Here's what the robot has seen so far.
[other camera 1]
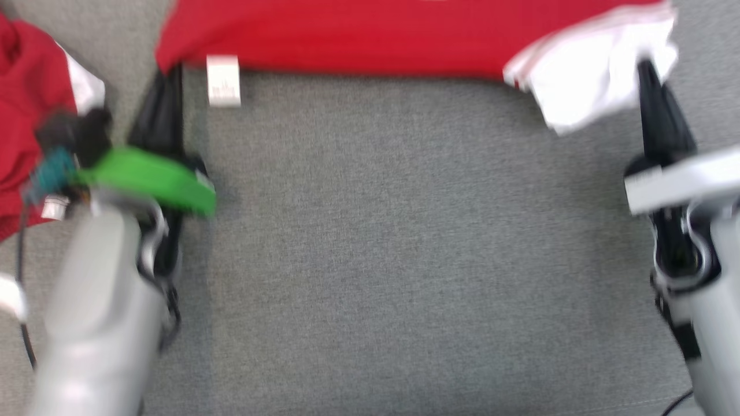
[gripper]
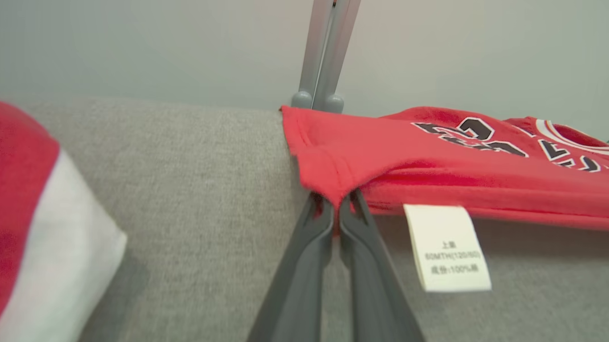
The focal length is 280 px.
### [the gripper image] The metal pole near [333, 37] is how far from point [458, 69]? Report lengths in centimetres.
25.8 centimeters

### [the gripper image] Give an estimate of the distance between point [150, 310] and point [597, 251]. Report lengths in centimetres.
26.3 centimeters

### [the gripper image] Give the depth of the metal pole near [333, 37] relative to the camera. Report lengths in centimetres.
45.9 centimeters

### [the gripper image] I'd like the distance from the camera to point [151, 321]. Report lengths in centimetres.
10.2 centimeters

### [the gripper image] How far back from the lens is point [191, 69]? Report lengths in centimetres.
47.2 centimeters

